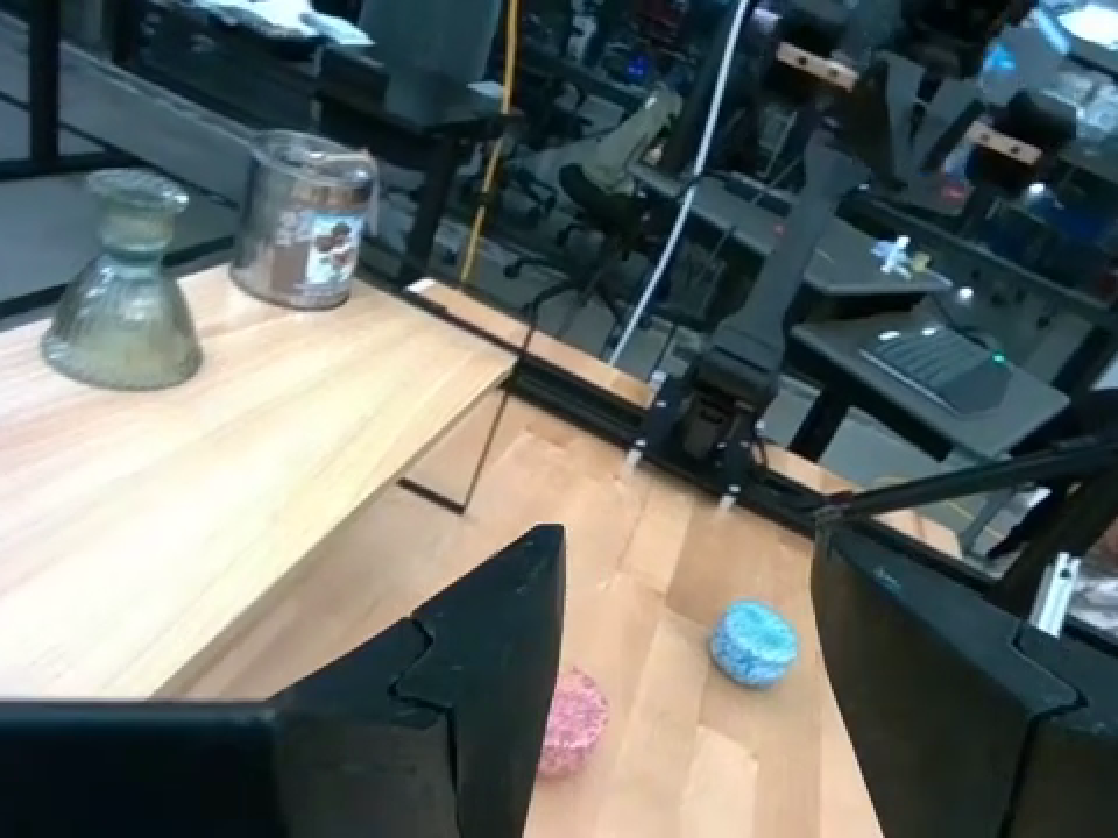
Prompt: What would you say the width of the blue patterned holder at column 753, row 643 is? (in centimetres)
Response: 5.9 centimetres.

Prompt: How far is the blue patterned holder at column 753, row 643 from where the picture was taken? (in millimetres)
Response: 561 millimetres.

